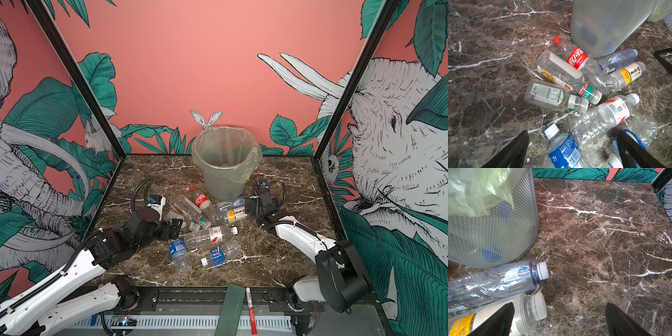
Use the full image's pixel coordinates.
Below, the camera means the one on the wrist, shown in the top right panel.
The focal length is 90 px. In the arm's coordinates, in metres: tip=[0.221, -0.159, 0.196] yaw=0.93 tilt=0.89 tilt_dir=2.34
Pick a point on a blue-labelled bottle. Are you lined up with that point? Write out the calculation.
Blue-labelled bottle: pixel (565, 149)
Spot straight below the gripper: (558, 129)
Error right in the picture ≈ 0.014 m
Error up in the picture ≈ -0.034 m
Picture right, in the arm's axes = (cos(yaw), sin(yaw)) = (cos(0.93), sin(0.93)) = (0.598, 0.802)
Picture up, in the arm's axes = (-sin(yaw), cos(yaw)) = (-0.802, 0.598)
Move = error right × picture right + error up × picture up = 0.014 × (0.598, 0.802) + (-0.034) × (-0.802, 0.598) = (0.036, -0.009) m
New position = tip + move = (0.221, -0.159) + (0.036, -0.009) = (0.257, -0.168) m
Length of the move = √(0.036² + (-0.009)²) = 0.037 m
Lined up (within 0.02 m)? 0.037 ≥ 0.02, so no
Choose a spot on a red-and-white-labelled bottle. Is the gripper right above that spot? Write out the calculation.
Red-and-white-labelled bottle: pixel (607, 114)
Spot straight below the gripper: (558, 129)
Error right in the picture ≈ 0.119 m
Error up in the picture ≈ 0.030 m
Picture right, in the arm's axes = (cos(yaw), sin(yaw)) = (cos(0.93), sin(0.93)) = (0.598, 0.802)
Picture up, in the arm's axes = (-sin(yaw), cos(yaw)) = (-0.802, 0.598)
Move = error right × picture right + error up × picture up = 0.119 × (0.598, 0.802) + 0.030 × (-0.802, 0.598) = (0.047, 0.113) m
New position = tip + move = (0.221, -0.159) + (0.047, 0.113) = (0.268, -0.046) m
Length of the move = √(0.047² + 0.113²) = 0.122 m
Lined up (within 0.02 m)? 0.122 ≥ 0.02, so no
